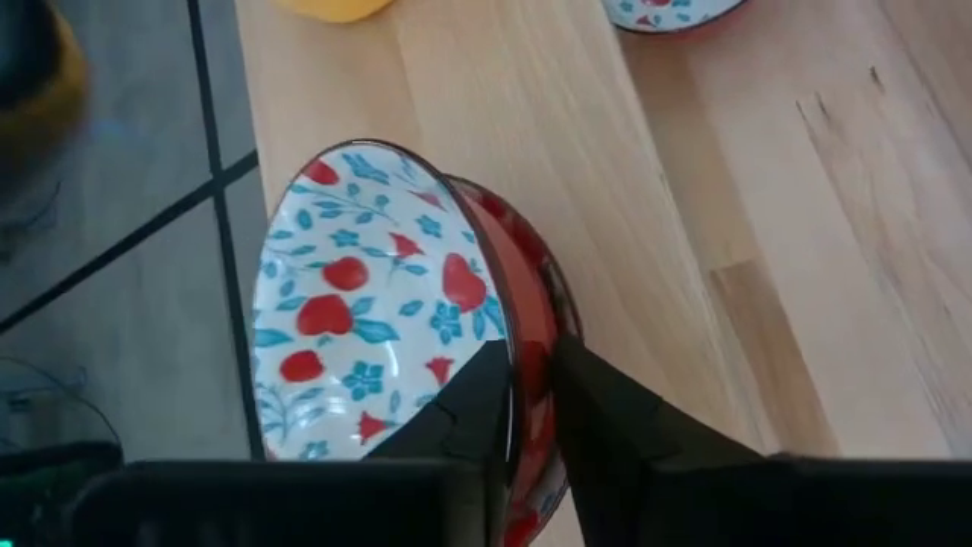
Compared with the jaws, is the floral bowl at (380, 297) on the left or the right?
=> left
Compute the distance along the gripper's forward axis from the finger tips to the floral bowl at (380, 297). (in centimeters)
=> around 5.2 cm
